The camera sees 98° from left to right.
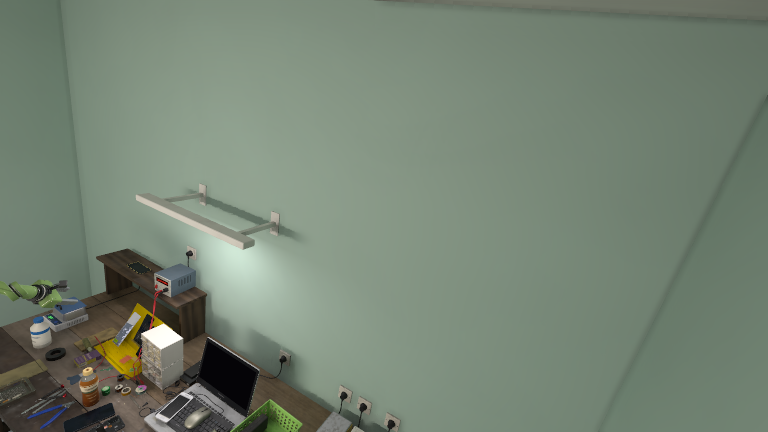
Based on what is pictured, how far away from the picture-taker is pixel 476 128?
1.07 metres

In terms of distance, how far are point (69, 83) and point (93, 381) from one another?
186.3cm

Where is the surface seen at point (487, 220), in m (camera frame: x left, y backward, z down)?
(-0.342, -1.113, 0.015)

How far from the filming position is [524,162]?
1027mm

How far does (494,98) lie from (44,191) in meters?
2.79

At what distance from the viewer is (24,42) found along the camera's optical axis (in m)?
1.91

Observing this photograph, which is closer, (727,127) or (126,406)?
(727,127)

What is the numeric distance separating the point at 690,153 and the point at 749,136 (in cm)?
10.6

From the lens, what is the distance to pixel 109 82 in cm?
193.0

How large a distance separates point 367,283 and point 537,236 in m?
0.68

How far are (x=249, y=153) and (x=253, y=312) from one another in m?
0.82

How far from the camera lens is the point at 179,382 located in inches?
63.14

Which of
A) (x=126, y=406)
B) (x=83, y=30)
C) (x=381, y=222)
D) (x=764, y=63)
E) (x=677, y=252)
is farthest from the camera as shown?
(x=83, y=30)

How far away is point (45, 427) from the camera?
1.32 m

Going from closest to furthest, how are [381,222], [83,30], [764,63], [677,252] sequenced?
[764,63] < [677,252] < [381,222] < [83,30]

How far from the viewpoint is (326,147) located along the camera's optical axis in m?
1.34

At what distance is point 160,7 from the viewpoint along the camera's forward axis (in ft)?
5.29

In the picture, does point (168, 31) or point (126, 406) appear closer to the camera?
point (126, 406)

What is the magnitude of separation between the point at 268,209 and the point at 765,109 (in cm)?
162.1

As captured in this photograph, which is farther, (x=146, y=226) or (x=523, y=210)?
(x=146, y=226)

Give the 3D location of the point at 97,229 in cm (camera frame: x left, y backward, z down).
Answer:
(200.3, -235.5, 9.4)

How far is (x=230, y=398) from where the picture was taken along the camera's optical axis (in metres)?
1.51

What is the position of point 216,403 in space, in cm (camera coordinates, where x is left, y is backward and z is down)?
(75.8, -152.5, 84.9)
